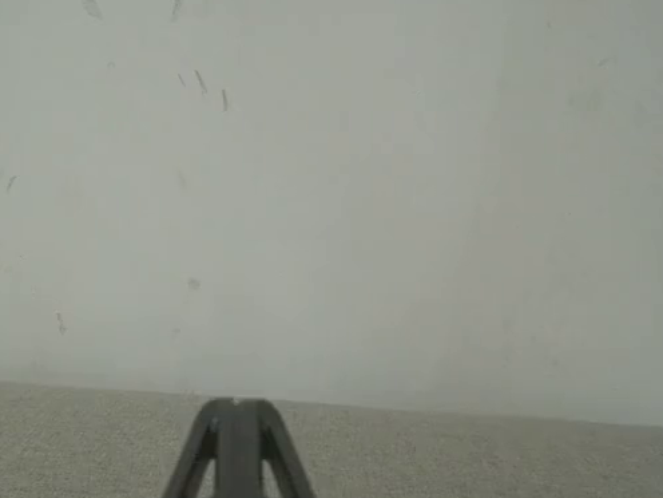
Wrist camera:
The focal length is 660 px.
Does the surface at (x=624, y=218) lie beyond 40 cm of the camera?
yes

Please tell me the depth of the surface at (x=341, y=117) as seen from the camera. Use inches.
roughly 20.3 in

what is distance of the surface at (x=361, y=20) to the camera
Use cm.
roughly 49.2 cm

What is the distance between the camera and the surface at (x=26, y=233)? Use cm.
roughly 54.9 cm

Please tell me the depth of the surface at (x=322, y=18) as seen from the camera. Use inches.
roughly 19.3 in

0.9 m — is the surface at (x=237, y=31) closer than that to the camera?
yes

